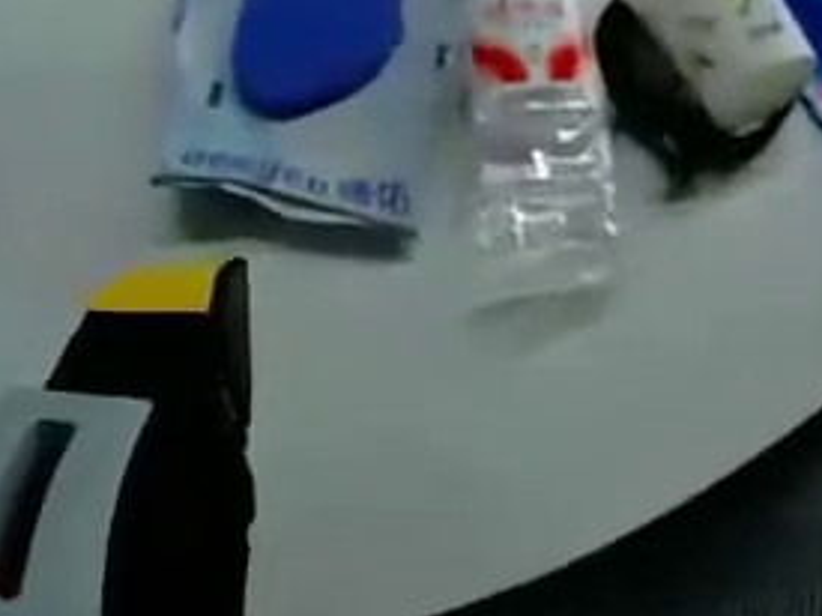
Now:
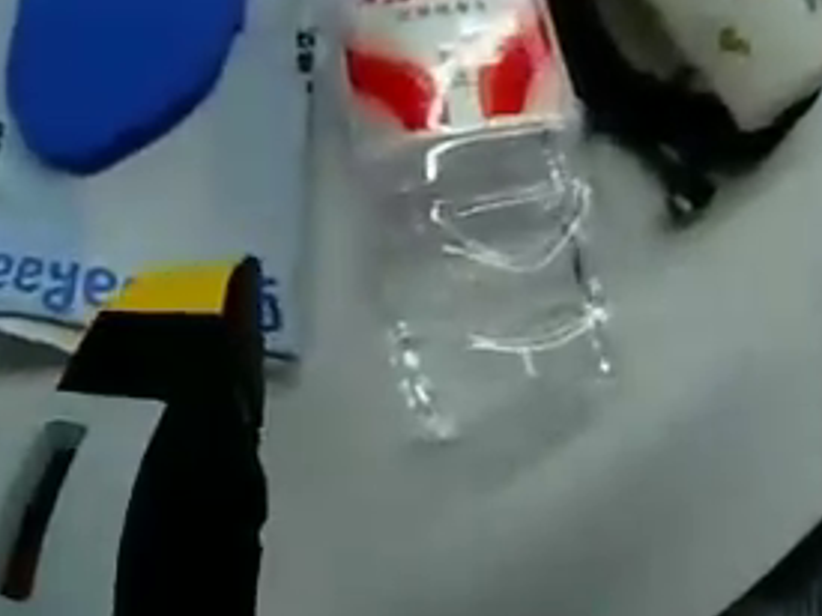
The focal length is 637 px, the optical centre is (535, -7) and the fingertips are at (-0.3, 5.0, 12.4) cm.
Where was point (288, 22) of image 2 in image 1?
[431, 39]
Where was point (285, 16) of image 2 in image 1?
[429, 36]
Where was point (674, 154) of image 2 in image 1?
[672, 143]
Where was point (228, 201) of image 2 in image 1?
[380, 145]
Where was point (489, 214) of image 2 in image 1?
[545, 161]
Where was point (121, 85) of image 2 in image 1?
[316, 66]
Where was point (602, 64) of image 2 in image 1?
[627, 84]
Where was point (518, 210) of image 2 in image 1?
[564, 160]
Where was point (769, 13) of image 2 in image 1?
[727, 41]
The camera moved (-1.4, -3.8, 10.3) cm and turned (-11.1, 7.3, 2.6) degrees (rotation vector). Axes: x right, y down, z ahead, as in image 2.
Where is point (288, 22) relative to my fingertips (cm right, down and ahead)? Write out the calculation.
In image 1: (431, 39)
Lens distortion: small
Without the rotation = (431, 39) rotated by (11.1, -7.3, -2.6) degrees = (344, -79)
Shift in y = -79 - 22 = -101 px
Pixels from centre = -79 - (-7) = -72 px
Depth = (focal length · move down - pixels from centre · move ahead) / shift = (637 · (-3.8) - (-72) · 10.3) / (-101) = (-2420.6 - (-741.6)) / (-101) = -1679 / (-101) = 16.6 cm
Right of the camera ≈ -6.8 cm
Down from the camera ≈ 0.8 cm
From the fingertips = (right, down, depth) - fingertips = (-6.8, 0.8, 16.6) - (-0.3, 5.0, 12.4) = (-6.5, -4.2, 4.2) cm
Between the fingers? no
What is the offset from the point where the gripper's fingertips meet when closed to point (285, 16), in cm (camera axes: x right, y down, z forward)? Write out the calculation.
In image 1: (429, 36)
Lens distortion: small
Without the rotation = (429, 36) rotated by (11.1, -7.3, -2.6) degrees = (342, -82)
Shift in y = -82 - 16 = -98 px
Pixels from centre = -82 - (-7) = -75 px
Depth = (focal length · move down - pixels from centre · move ahead) / shift = (637 · (-3.8) - (-75) · 10.3) / (-98) = (-2420.6 - (-772.5)) / (-98) = -1648.1 / (-98) = 16.8 cm
Right of the camera ≈ -7.0 cm
Down from the camera ≈ 0.6 cm
From the fingertips = (right, down, depth) - fingertips = (-7.0, 0.6, 16.8) - (-0.3, 5.0, 12.4) = (-6.7, -4.4, 4.4) cm
Between the fingers? no
